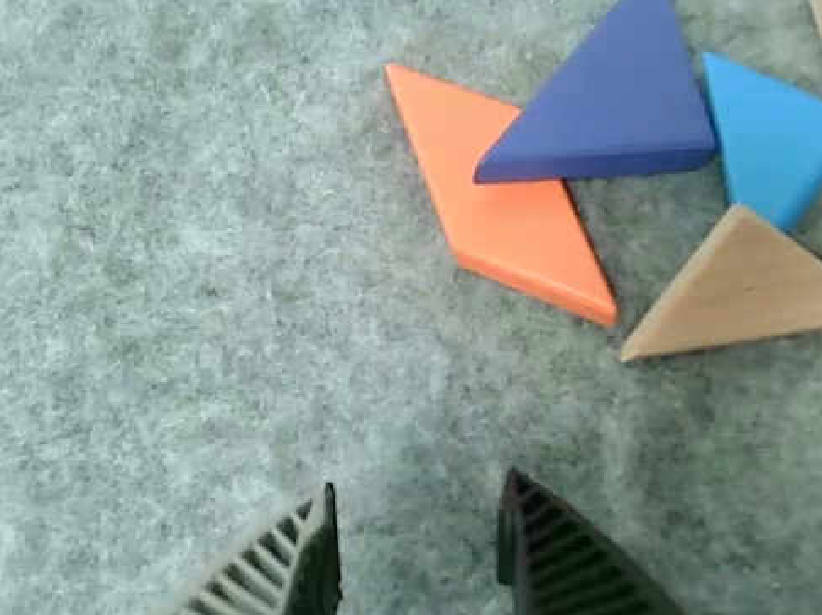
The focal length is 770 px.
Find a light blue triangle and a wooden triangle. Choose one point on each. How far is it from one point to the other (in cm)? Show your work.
Light blue triangle: pixel (773, 137), depth ~ 13.5 cm
Wooden triangle: pixel (748, 289), depth ~ 13.2 cm
Gap across the image ~ 2.8 cm
Depth gap = 13.5 - 13.2 = 0.3 cm
Total distance = sqrt(gap across the image**2 + depth gap**2) = sqrt(2.8**2 + 0.3**2) = 2.8 cm
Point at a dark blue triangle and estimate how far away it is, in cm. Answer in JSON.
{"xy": [613, 103], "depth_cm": 14.3}
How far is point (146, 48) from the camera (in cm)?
16.3
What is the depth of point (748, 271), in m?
0.131
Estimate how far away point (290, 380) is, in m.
0.147
